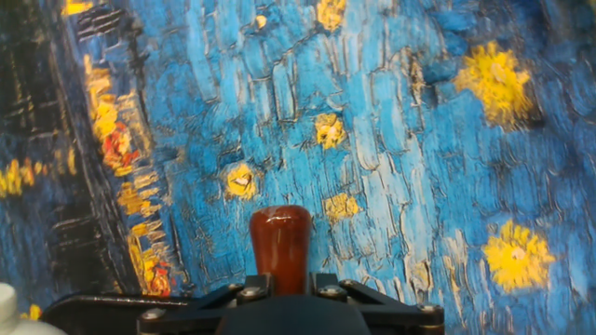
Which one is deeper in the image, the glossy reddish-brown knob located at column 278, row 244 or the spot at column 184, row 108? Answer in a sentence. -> It's the spot at column 184, row 108.
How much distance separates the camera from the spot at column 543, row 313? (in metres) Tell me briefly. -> Depth: 0.291 meters.
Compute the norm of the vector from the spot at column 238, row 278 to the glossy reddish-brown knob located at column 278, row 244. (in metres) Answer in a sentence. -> I get 0.084 meters.
